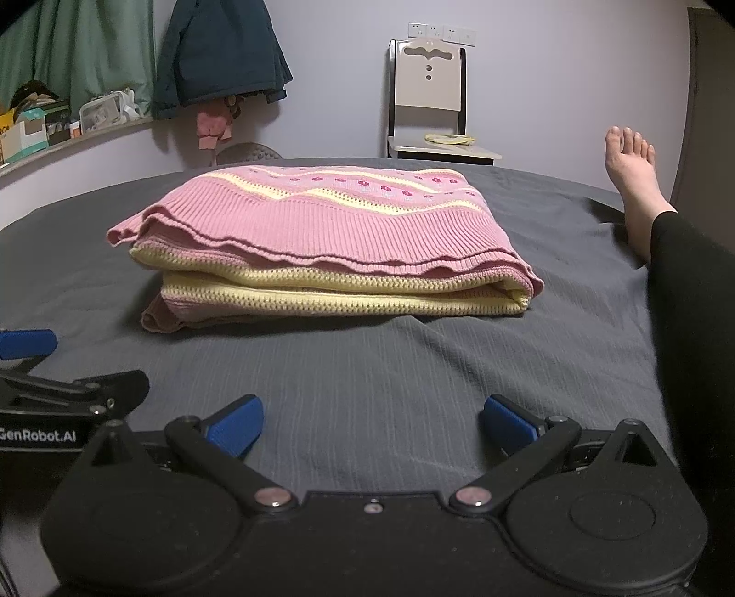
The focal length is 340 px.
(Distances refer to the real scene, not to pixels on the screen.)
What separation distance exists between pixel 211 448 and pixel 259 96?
1.809 m

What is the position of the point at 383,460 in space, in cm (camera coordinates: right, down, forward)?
(0.3, 5.1, 12.0)

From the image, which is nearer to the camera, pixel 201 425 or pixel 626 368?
pixel 201 425

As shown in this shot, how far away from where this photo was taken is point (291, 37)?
4.014 feet

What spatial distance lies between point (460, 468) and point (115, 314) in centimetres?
21.4

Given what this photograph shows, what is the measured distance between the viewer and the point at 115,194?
0.440 metres

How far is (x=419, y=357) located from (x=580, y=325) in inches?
4.32

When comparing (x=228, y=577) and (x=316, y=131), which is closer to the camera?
(x=228, y=577)

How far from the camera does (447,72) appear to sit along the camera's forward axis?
1394 mm

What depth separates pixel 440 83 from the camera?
1.421 m

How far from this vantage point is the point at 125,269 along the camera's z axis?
216mm

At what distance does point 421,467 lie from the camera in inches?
4.68

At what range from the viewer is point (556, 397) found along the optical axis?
0.138m

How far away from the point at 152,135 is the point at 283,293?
1.498m

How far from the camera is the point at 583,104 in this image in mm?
1555

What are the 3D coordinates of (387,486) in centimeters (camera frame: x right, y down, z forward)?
(0.5, 5.8, 11.2)

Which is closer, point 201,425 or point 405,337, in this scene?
point 201,425

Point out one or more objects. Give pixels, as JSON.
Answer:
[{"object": "cluttered shelf", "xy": [51, 124]}]
